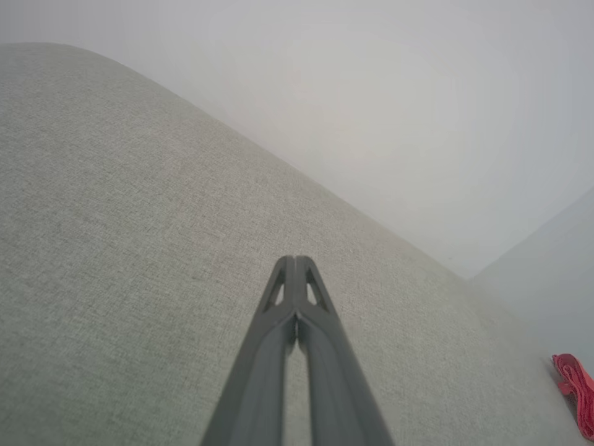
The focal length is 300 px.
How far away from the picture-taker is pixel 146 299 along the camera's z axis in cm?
18.8

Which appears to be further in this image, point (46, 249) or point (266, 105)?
point (266, 105)

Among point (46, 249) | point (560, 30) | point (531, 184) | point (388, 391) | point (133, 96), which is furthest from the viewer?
point (531, 184)

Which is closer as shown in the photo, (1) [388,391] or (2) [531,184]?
(1) [388,391]

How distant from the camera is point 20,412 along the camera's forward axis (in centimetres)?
13.1

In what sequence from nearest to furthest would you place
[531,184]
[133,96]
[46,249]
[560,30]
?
[46,249]
[133,96]
[560,30]
[531,184]

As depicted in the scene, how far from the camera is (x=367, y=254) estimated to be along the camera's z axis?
0.37 meters

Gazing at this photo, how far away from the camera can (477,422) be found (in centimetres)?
27.0

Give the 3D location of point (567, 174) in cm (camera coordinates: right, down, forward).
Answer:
(59.4, -10.6, 64.3)

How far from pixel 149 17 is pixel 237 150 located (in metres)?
0.40

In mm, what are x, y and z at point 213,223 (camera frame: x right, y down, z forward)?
(-73, 0, 263)

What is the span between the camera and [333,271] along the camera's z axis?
11.89 inches

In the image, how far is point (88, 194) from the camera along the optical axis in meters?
0.22

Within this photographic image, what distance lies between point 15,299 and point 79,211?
70 millimetres

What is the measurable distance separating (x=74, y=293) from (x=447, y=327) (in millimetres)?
357

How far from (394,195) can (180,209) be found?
56.7 cm

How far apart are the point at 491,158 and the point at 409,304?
0.48m

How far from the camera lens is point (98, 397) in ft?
0.49

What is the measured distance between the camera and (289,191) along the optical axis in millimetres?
380

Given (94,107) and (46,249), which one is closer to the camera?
(46,249)

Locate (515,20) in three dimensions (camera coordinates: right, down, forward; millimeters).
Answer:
(383, -355, 502)

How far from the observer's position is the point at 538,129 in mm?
599
